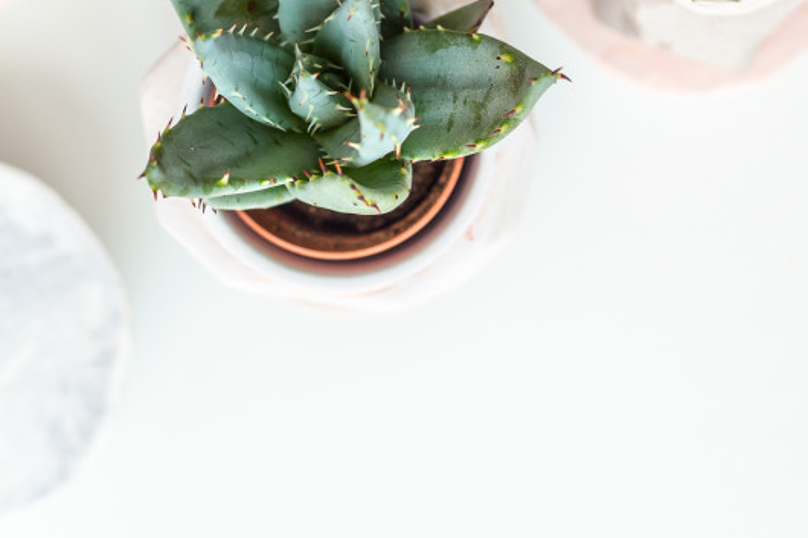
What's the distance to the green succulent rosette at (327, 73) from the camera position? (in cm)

31.0

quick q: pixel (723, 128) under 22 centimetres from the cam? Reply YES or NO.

NO

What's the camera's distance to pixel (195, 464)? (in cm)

45.0

